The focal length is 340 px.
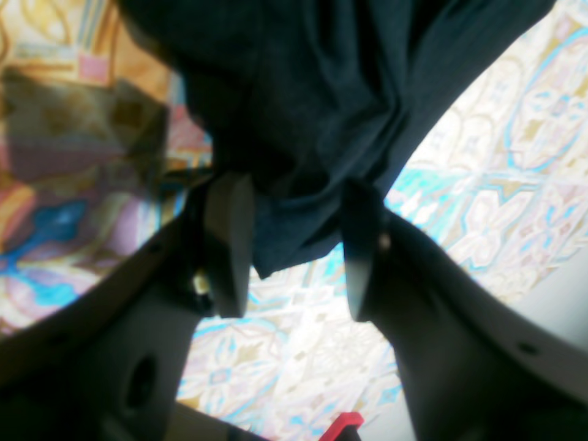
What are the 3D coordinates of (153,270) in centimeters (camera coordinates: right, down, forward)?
(-3.1, 1.1, 7.4)

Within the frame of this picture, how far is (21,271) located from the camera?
0.11m

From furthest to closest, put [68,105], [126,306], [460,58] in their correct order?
[460,58], [68,105], [126,306]

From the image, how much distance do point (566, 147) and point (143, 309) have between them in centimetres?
28.0

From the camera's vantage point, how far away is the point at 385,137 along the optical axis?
138 mm

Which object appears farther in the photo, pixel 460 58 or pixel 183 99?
pixel 460 58

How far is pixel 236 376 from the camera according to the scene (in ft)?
0.64

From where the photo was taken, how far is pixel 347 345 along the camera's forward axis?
0.771 feet

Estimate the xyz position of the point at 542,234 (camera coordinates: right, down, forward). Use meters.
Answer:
(0.210, 0.012, 0.285)

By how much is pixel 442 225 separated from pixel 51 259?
20.2cm

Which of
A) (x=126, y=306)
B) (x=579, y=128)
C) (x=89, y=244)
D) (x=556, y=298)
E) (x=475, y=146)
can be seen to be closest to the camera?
(x=126, y=306)

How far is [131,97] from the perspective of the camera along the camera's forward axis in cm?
10.3

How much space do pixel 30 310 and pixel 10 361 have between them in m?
0.09

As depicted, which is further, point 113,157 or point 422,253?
point 113,157

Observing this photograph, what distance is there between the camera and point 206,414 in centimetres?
20.1

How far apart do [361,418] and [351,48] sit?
0.31m

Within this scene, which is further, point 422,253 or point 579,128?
point 579,128

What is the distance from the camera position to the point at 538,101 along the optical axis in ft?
0.63

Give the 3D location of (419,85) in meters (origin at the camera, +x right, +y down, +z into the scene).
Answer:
(0.051, -0.055, 0.136)

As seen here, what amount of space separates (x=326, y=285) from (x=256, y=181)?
9.3 cm

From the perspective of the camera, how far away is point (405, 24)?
0.12 metres

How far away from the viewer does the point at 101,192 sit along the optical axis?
0.371ft
